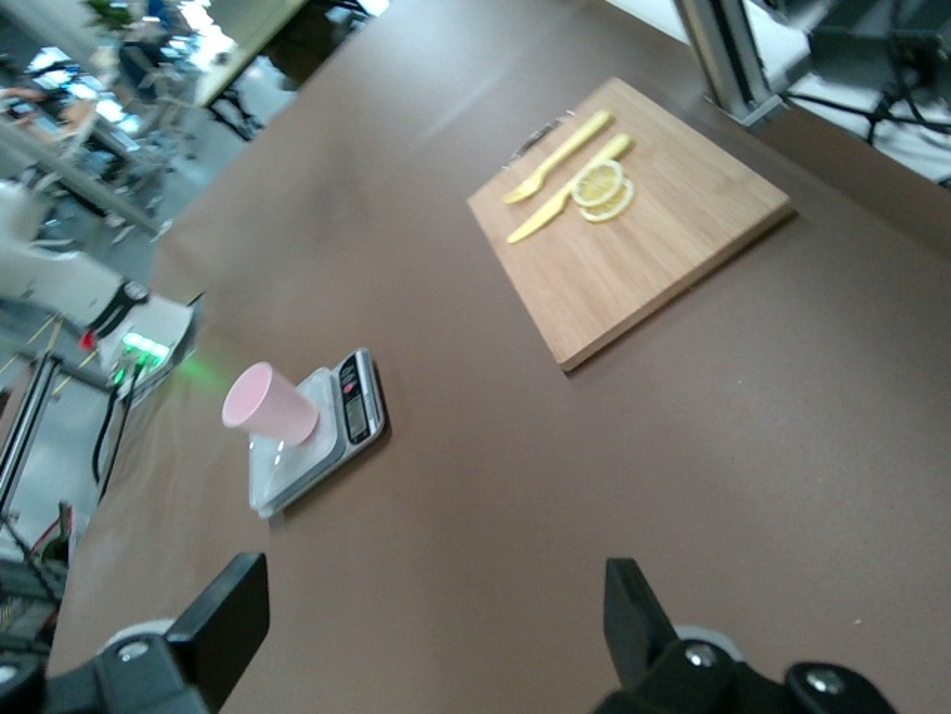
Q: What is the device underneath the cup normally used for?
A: Weighing things
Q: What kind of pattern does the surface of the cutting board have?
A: Wood grain
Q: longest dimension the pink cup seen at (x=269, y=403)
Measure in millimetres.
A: 102
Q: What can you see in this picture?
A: A brown tabletop holds a pink cup on a digital scale and a wooden board with a yellow fork, a yellow knife and lemon slices, with a white robot arm and a cluttered room in the background.
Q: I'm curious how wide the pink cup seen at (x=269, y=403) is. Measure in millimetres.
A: 66
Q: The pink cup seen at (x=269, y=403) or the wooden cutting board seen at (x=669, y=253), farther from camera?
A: pink cup
